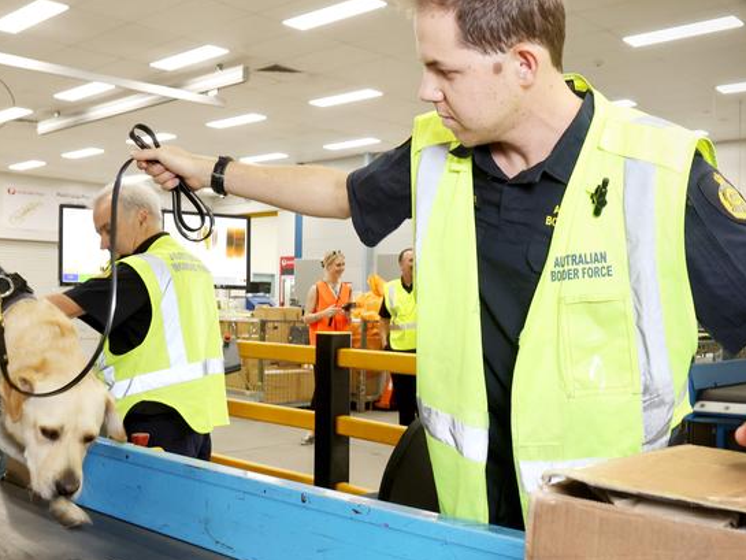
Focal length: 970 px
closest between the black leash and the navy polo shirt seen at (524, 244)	The navy polo shirt.
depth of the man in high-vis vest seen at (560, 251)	4 ft.
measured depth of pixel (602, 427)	4 ft.
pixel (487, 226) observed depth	4 ft.
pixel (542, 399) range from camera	4 ft.
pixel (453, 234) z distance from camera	4 ft.
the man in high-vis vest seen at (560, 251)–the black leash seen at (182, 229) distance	3 ft.
